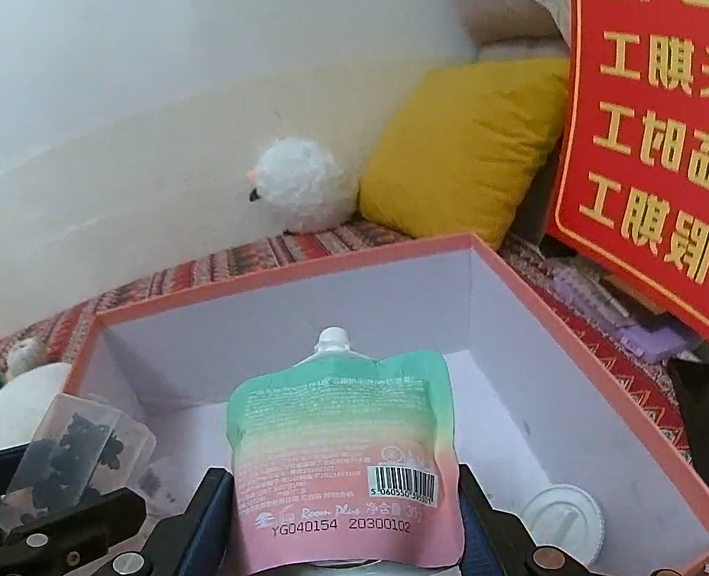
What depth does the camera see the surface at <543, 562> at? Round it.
7 centimetres.
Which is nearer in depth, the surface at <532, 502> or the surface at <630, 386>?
The surface at <532, 502>.
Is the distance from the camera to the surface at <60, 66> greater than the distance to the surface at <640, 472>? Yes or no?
Yes.
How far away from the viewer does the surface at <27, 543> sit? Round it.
9 centimetres.
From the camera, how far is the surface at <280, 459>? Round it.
10 centimetres.
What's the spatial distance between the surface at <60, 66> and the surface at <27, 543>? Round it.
83 centimetres.
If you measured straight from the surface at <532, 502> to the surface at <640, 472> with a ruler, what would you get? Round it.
9 centimetres.
